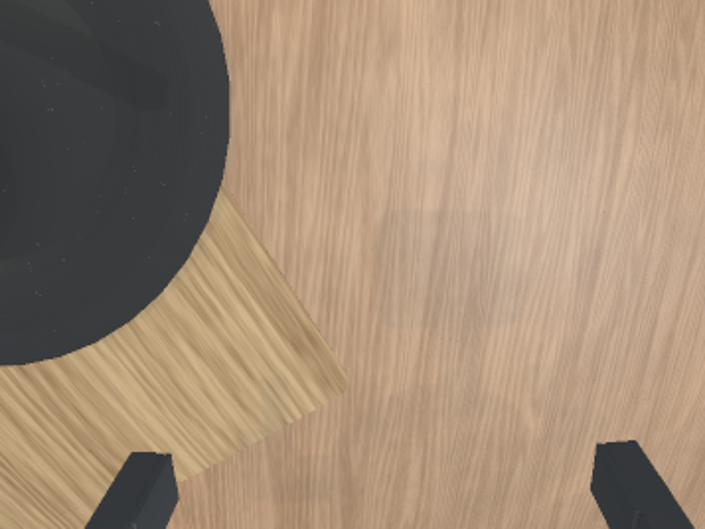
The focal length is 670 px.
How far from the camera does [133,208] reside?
0.271 m

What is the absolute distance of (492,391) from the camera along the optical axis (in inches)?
14.19

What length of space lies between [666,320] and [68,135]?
33.5 cm

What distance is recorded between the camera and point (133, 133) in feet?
0.861

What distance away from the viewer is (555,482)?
40.2cm

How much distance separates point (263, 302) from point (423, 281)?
0.078m

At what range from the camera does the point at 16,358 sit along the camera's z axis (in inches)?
11.02

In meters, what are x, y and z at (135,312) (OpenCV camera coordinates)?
(-0.095, 0.021, 0.284)

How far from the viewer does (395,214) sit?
0.308m

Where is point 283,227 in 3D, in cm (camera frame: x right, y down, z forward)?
(-3.1, -1.6, 30.0)

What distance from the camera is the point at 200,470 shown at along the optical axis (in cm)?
34.1

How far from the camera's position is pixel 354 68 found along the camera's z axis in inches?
10.96

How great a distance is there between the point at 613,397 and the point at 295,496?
0.199 meters
